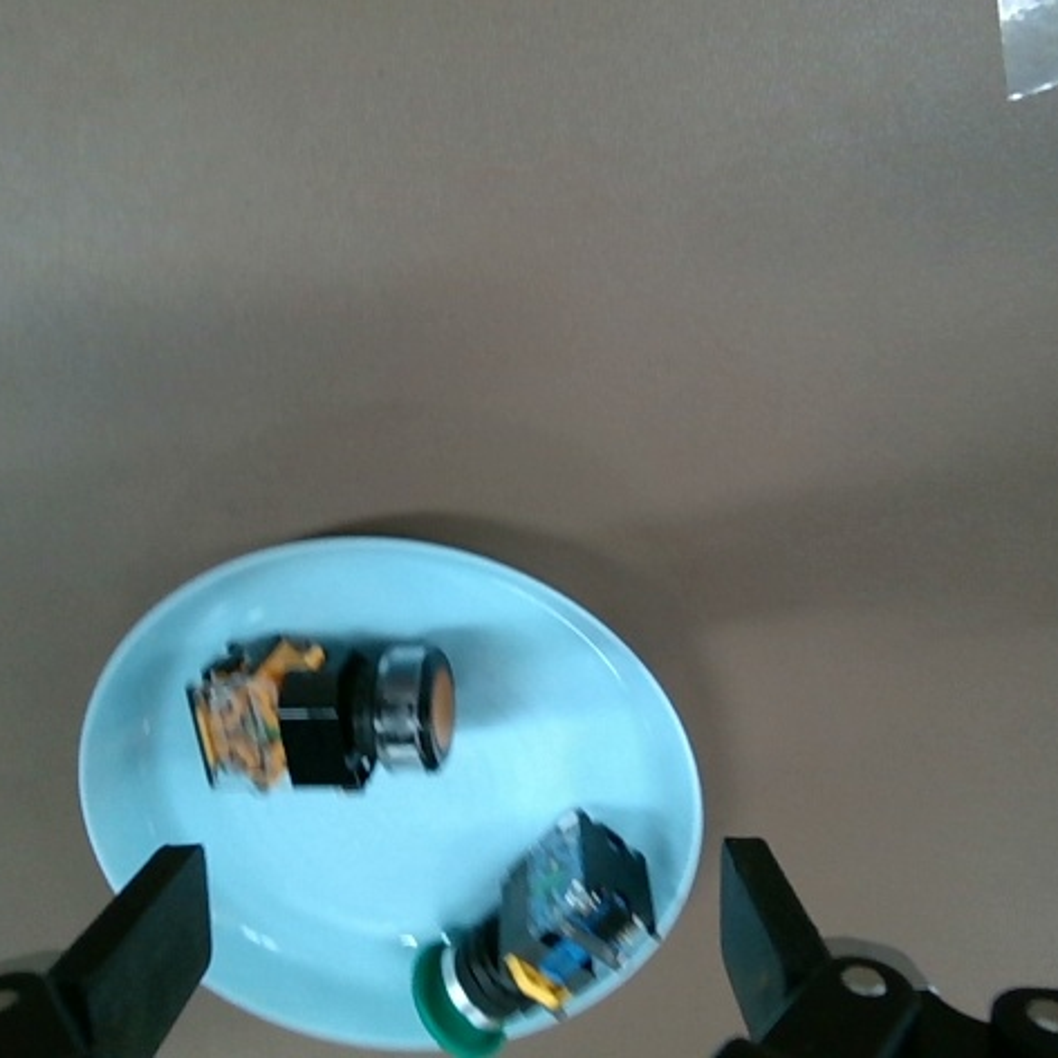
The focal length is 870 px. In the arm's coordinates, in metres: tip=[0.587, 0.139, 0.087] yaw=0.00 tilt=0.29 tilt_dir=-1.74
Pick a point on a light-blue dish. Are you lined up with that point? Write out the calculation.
Light-blue dish: pixel (330, 884)
Where the gripper would land: (503, 627)
Gap right in the picture: about -0.060 m
Gap up in the picture: about -0.096 m
Picture right, in the arm's axes = (cos(yaw), sin(yaw)) = (cos(0.00), sin(0.00)) = (1.000, 0.000)
Picture up, in the arm's axes = (-sin(yaw), cos(yaw)) = (0.000, 1.000)
Move = gap right * picture right + gap up * picture up = -0.060 * (1.000, 0.000) + (-0.096) * (0.000, 1.000) = (-0.060, -0.096) m
Goal = tip + move = (0.587, 0.139) + (-0.060, -0.096) = (0.527, 0.043) m
Distance to move = sqrt((-0.060)^2 + (-0.096)^2) = 0.113 m
Lined up (within 0.02 m)? 0.113 >= 0.02, so no
